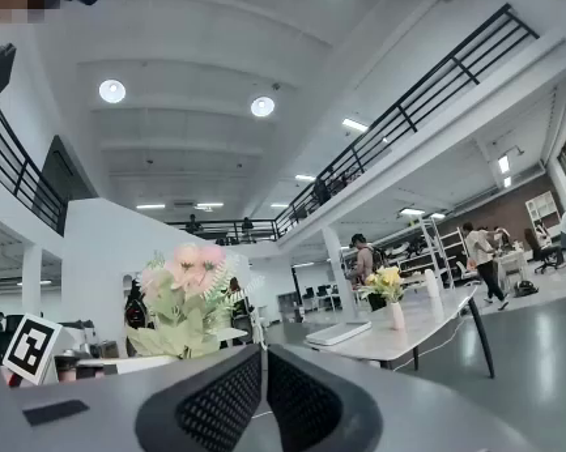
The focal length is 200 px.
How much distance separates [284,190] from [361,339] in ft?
22.486

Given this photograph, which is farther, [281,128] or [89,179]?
[281,128]

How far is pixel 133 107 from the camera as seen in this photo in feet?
11.923

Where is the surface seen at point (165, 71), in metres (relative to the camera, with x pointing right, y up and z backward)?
(-2.412, 3.375, -3.235)

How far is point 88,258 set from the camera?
243.0cm

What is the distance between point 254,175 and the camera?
23.466 ft

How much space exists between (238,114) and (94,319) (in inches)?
217.03

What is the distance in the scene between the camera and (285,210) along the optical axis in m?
5.868

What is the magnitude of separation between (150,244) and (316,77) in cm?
526.3

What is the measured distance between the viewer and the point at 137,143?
447.3 cm

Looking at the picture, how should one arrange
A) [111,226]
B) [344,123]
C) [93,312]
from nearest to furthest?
[93,312]
[111,226]
[344,123]

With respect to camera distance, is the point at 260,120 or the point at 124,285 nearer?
the point at 124,285

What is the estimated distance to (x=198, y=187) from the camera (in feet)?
22.179

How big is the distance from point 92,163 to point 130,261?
3299mm

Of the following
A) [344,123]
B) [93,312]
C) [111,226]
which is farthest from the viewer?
[344,123]

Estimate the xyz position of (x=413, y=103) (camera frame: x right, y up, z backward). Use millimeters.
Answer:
(2073, 1951, -2606)

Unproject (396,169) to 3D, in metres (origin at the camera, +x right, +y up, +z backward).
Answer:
(1.745, 0.889, -2.805)

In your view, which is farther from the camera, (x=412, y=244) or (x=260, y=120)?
(x=260, y=120)

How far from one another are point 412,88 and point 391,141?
93.8cm

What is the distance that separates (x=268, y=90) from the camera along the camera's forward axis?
443.7cm

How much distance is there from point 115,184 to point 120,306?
4895 millimetres

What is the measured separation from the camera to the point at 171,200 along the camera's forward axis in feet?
22.618

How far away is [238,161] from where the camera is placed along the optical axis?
248.55 inches
